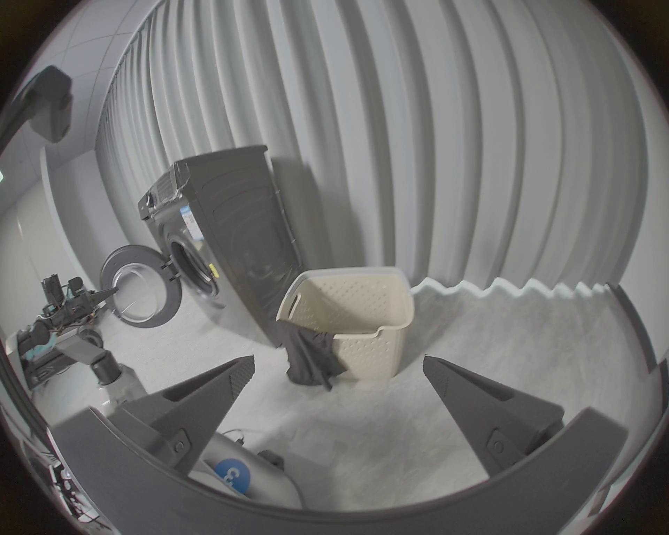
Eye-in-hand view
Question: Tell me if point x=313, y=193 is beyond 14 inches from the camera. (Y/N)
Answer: Y

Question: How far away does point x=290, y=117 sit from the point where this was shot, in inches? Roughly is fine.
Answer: about 27 inches

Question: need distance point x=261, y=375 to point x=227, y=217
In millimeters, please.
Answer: about 667 millimeters

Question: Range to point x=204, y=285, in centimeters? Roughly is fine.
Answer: about 78 centimeters

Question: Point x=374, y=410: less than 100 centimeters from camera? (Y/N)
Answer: Y

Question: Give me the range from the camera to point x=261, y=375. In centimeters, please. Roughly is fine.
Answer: about 70 centimeters

